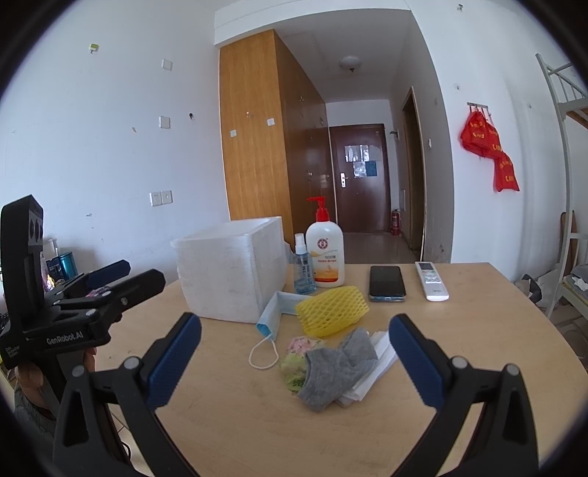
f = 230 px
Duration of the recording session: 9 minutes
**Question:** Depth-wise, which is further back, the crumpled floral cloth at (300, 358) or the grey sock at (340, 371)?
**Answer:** The crumpled floral cloth.

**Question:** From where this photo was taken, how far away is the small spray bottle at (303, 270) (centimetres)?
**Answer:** 46.8 cm.

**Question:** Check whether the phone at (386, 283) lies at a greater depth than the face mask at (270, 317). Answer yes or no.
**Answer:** Yes.

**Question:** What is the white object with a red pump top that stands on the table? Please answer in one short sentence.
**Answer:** It is a pump bottle.

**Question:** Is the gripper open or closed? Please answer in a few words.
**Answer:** The gripper is open.

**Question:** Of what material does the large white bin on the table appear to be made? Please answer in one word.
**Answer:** Plastic

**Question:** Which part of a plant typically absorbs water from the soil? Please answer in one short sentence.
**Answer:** The roots typically absorb water from the soil.

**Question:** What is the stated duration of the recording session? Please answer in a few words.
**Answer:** 9 minutes

